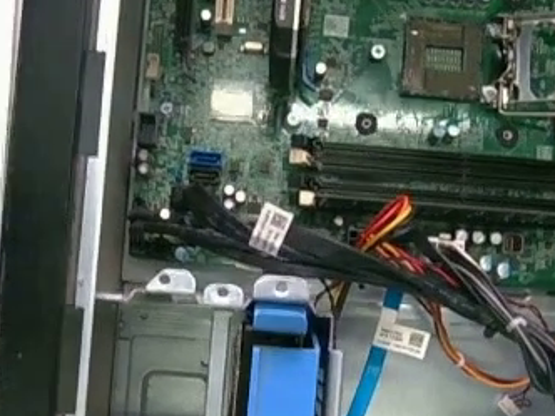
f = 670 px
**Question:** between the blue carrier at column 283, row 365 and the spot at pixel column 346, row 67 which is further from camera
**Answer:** spot at pixel column 346, row 67

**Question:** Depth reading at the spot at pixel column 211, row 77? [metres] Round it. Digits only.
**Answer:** 0.36

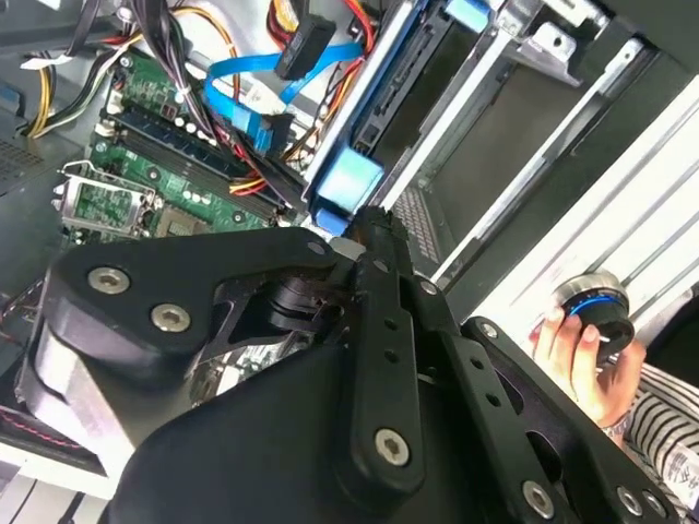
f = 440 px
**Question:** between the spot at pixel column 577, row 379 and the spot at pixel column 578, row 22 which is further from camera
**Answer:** spot at pixel column 577, row 379

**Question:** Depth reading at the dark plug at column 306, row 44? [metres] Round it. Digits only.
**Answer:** 0.15

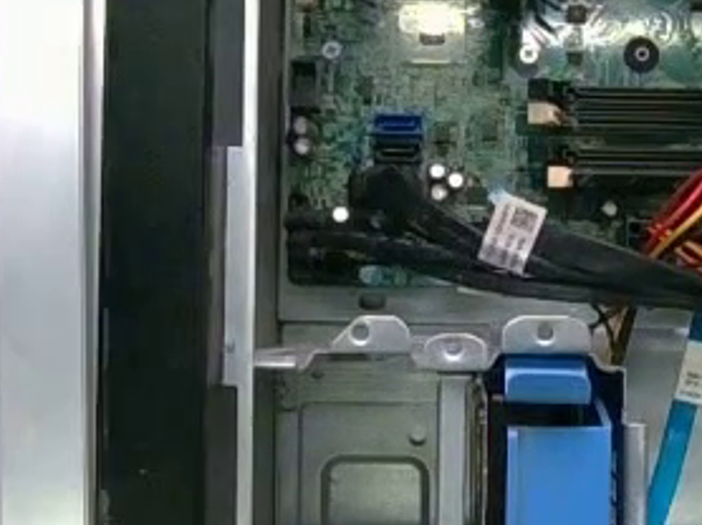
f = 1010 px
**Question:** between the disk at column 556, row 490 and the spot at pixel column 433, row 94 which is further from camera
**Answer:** spot at pixel column 433, row 94

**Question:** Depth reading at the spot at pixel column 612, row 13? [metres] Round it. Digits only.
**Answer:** 0.34

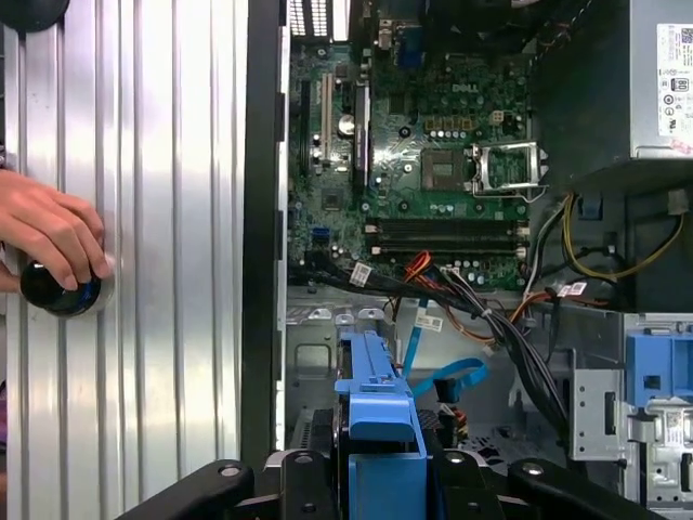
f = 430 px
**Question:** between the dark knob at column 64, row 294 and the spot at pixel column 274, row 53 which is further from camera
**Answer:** dark knob at column 64, row 294

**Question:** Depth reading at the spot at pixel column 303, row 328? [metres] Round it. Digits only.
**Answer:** 0.44

